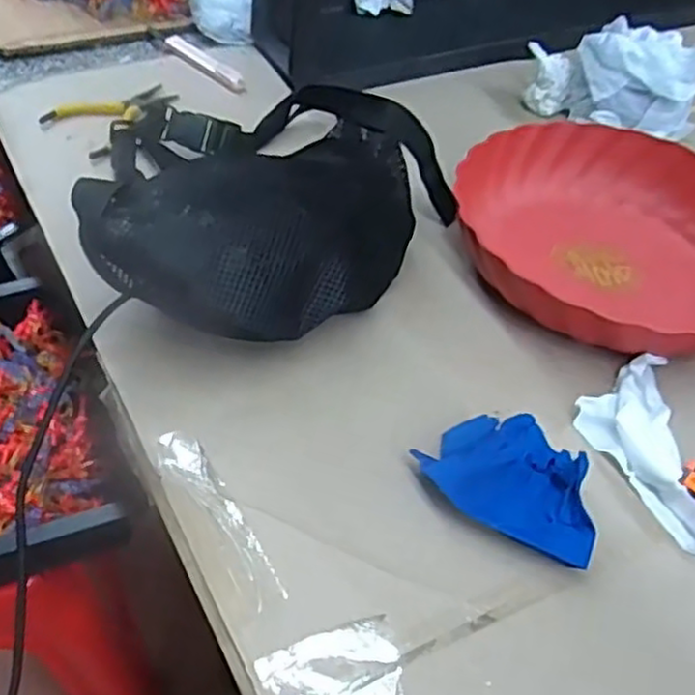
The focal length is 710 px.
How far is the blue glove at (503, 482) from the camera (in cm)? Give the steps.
Opposite edges: (410, 451), (596, 540)
True span ≈ 12.2 cm
Span in pixels = √((596 − 410)² + (540 − 451)²) = 206 px
Distance = focal length × true span ÷ span in pixels = 710 × 12.2 ÷ 206 = 42.0 cm
